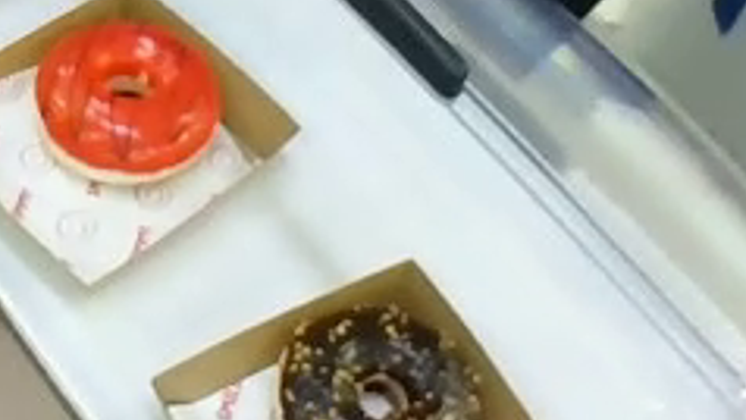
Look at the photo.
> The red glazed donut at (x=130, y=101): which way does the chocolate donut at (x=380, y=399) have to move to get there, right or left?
left
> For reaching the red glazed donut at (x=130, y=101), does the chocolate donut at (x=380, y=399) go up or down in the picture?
up
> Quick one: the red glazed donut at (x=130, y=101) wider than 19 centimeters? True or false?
False
